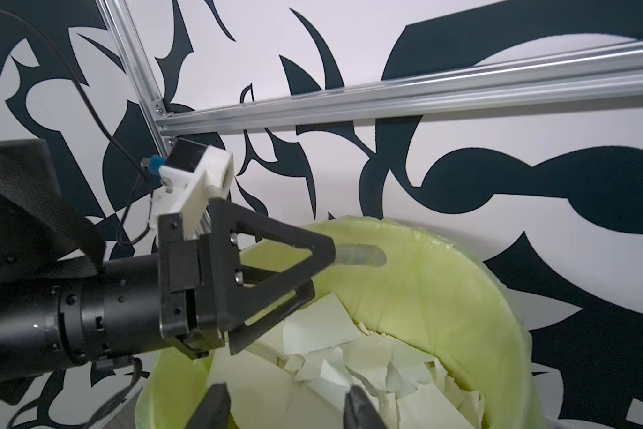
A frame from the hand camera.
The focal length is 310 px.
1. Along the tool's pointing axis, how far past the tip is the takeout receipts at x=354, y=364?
~169 mm
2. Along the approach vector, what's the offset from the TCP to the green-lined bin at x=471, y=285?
~151 mm
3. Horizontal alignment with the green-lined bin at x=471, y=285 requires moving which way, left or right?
right
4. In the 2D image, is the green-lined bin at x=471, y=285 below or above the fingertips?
above
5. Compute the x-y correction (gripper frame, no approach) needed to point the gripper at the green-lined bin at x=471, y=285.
146 mm to the right and 76 mm down
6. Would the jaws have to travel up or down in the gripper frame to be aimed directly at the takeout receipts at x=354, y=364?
down
